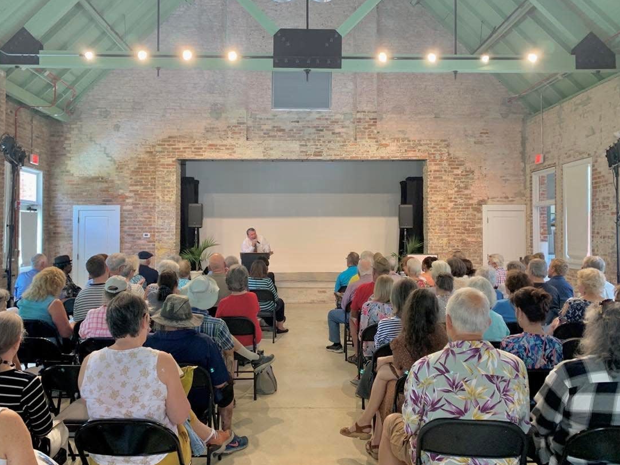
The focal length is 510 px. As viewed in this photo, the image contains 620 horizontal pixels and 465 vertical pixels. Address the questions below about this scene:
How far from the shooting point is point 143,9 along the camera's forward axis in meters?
9.28

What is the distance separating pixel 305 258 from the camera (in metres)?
12.5

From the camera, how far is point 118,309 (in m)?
2.28

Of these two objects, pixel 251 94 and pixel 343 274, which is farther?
pixel 251 94

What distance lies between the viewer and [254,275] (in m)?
6.56

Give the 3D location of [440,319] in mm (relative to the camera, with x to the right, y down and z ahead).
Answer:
(738, 496, 2903)

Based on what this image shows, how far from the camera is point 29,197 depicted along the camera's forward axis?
953 centimetres

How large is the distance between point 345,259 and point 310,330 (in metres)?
4.77

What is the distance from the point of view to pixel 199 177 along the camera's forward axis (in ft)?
40.8

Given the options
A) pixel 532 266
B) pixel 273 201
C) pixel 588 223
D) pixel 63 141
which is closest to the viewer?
pixel 532 266

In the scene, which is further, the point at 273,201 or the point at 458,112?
the point at 273,201

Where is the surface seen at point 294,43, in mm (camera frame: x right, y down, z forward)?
(-218, -2556, 6813)

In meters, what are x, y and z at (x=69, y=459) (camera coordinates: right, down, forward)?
(-1.63, 1.54, 3.40)

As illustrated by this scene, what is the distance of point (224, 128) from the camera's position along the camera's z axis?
402 inches

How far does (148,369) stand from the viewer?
7.24ft

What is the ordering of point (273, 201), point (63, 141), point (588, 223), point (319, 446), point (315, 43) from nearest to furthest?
point (319, 446) → point (315, 43) → point (588, 223) → point (63, 141) → point (273, 201)

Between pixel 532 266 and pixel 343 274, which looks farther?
pixel 343 274

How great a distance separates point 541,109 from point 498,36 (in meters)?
1.85

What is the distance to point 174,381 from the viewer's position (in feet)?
7.39

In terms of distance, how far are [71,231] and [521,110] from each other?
9513mm

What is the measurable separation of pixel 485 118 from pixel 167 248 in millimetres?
7011

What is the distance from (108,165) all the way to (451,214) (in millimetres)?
7053

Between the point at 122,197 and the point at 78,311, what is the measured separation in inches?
241
